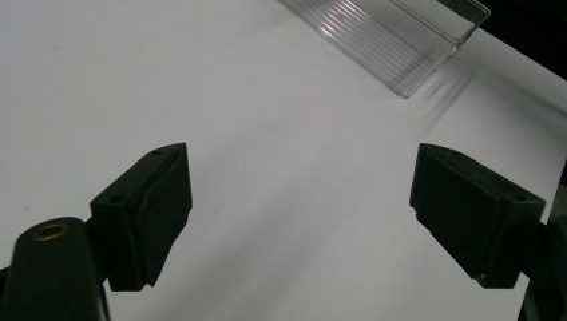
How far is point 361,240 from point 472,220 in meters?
0.14

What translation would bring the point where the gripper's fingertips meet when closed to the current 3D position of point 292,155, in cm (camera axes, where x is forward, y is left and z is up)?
(12.1, 0.3, 0.6)

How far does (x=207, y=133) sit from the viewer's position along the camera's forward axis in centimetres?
22.5

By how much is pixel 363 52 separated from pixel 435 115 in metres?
0.10

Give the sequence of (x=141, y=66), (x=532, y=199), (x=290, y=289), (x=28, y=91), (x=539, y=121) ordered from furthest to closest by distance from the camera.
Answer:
1. (x=539, y=121)
2. (x=141, y=66)
3. (x=28, y=91)
4. (x=290, y=289)
5. (x=532, y=199)

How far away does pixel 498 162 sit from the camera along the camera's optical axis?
11.32 inches

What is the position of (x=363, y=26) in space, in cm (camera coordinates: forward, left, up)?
(35.5, -9.8, 16.5)

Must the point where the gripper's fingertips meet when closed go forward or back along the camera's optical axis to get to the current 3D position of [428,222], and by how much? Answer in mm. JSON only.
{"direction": "back", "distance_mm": 18}

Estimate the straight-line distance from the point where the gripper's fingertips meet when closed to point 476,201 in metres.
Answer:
0.06

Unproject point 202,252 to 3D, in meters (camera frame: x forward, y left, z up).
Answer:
(0.179, 0.050, -0.056)

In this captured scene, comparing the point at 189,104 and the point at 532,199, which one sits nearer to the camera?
the point at 532,199

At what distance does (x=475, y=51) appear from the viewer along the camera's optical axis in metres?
0.39

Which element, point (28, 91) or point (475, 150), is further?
point (475, 150)

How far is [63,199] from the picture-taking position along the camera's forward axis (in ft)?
0.58

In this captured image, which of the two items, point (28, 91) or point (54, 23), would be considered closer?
point (28, 91)

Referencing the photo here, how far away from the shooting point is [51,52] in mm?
229

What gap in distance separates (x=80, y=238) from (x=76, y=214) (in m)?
0.14

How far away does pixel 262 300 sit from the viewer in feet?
0.57

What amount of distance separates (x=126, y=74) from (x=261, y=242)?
17.5 cm

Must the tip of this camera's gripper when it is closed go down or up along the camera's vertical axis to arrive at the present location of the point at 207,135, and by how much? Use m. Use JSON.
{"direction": "up", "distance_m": 0.021}

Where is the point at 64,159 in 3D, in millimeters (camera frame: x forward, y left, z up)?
(188, 143, 1)

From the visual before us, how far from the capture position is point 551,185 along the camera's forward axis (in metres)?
0.29

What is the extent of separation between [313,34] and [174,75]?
0.16m

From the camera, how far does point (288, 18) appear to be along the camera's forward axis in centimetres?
33.0

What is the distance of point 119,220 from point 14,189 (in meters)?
0.16

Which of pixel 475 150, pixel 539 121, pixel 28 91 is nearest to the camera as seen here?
pixel 28 91

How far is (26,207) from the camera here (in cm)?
16.8
